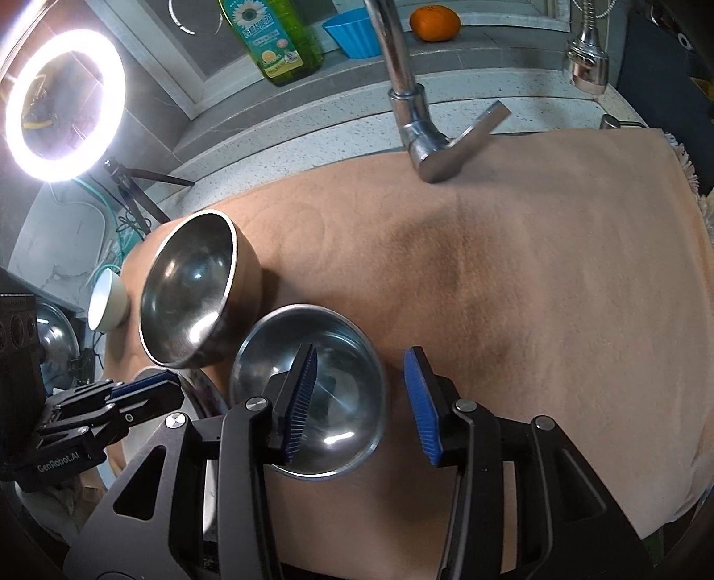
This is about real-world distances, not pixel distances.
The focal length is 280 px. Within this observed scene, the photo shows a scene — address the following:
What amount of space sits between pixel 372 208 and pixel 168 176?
431 millimetres

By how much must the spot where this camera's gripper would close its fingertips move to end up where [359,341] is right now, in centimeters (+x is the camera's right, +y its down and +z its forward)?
(-0.1, -0.3, 2.6)

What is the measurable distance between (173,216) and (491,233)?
21.86 inches

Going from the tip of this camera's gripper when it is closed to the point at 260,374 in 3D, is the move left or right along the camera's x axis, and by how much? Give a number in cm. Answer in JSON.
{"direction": "left", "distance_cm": 7.1}

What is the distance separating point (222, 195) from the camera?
0.411 metres

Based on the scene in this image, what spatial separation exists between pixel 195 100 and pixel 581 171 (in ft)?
2.177

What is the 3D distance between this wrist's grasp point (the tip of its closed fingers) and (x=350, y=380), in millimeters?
50

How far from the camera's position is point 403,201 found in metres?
0.238

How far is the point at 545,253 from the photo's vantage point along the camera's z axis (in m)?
0.182

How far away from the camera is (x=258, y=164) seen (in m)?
0.410

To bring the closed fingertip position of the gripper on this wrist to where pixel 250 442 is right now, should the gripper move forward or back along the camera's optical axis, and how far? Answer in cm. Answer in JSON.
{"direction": "back", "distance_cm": 7.1}

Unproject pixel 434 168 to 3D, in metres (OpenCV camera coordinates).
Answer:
(0.066, -0.098, 0.217)

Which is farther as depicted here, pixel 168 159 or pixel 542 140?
pixel 168 159

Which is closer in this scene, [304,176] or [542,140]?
[542,140]

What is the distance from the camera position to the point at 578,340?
0.152 meters

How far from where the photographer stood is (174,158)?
420mm

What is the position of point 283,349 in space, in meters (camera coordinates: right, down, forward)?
(-0.053, 0.047, 0.185)

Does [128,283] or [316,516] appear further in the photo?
[128,283]

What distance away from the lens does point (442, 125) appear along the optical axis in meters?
0.314

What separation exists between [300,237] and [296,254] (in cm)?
1.9

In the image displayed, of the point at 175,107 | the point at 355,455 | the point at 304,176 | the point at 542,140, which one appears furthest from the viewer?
the point at 175,107

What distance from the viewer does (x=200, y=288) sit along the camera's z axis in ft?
0.781

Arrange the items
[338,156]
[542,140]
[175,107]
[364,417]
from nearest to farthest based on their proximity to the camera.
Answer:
1. [364,417]
2. [542,140]
3. [338,156]
4. [175,107]

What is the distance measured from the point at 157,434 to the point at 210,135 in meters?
0.497

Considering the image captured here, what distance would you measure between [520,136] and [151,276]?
0.408 metres

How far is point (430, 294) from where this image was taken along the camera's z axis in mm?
203

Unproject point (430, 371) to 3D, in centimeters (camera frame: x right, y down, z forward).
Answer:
(2.7, 3.4, 9.8)
